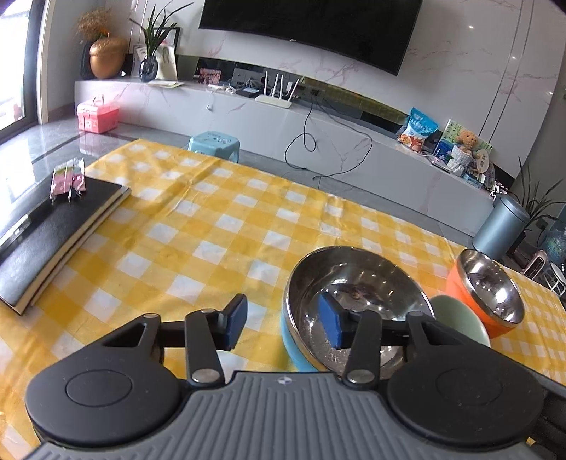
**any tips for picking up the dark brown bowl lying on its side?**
Pinch it gently by the rim and lift slowly so it doesn't roll or knock the bowls beside it.

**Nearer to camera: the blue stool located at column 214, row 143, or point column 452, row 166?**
the blue stool located at column 214, row 143

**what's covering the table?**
a yellow and white checked cloth

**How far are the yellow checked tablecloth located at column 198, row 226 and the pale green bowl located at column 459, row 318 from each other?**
31.5 centimetres

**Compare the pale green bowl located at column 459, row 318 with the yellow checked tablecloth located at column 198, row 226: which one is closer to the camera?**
the pale green bowl

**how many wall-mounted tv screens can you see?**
just one

